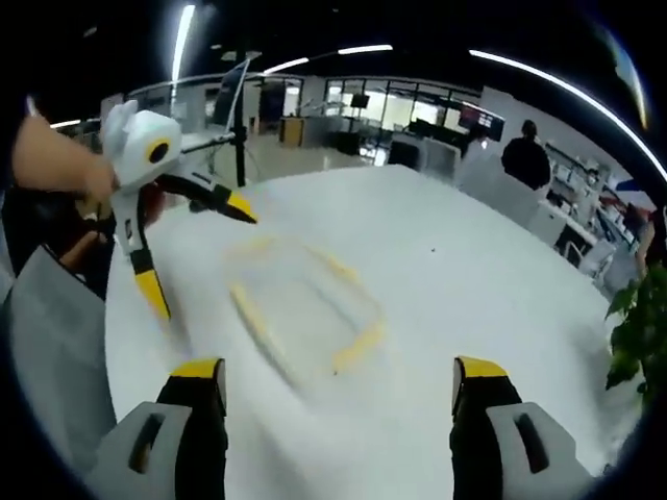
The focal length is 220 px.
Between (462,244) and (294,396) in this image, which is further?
(462,244)

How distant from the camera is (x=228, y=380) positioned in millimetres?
186

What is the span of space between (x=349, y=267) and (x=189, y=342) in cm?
26.4

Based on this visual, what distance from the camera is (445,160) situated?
1706 millimetres

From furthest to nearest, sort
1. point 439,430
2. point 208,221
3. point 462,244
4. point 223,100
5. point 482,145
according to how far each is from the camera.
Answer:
point 482,145
point 223,100
point 462,244
point 208,221
point 439,430

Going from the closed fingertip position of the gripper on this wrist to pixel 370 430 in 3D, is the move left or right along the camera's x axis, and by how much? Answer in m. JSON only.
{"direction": "right", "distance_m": 0.021}

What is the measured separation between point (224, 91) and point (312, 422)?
0.91 m

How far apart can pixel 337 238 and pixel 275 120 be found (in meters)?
5.46

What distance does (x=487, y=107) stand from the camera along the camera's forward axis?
123.41 inches

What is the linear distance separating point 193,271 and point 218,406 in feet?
0.98

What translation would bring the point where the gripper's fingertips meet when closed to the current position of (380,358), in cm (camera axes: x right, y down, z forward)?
(3.9, 6.4, 10.5)

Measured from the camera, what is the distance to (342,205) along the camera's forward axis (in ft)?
1.78

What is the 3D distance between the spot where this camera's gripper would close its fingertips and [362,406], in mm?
114

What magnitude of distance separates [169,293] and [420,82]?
5.71m

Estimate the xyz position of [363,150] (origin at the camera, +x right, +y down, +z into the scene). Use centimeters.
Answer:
(57.3, -234.8, 448.1)

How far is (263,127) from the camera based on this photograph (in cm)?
451.6

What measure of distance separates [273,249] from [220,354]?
207 mm

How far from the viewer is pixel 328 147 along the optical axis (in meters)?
4.68

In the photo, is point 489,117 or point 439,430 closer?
point 439,430

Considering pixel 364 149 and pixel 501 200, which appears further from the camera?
pixel 364 149

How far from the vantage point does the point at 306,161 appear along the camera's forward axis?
3.65m

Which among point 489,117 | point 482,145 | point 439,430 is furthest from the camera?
point 489,117

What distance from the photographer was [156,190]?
184mm

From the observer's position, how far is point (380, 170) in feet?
2.94

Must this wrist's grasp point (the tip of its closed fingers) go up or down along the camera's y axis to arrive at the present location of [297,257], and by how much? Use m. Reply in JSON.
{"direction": "up", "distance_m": 0.053}

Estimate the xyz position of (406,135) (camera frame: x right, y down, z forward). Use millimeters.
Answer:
(1423, -2464, 3875)

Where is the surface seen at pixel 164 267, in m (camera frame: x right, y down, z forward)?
(-0.300, 0.019, 0.295)
